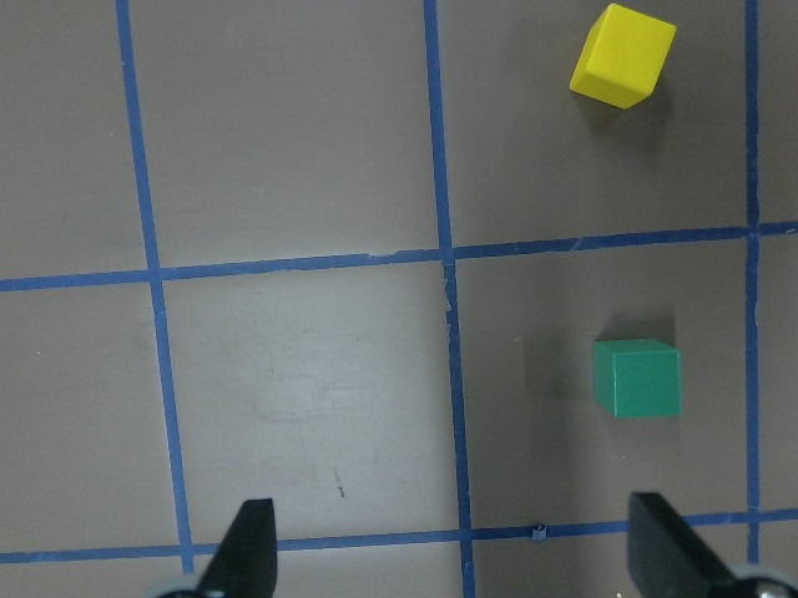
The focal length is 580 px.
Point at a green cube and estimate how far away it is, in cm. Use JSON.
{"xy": [636, 373], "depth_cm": 42.1}
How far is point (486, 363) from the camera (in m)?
0.481
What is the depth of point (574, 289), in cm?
46.8
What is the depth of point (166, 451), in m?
0.502
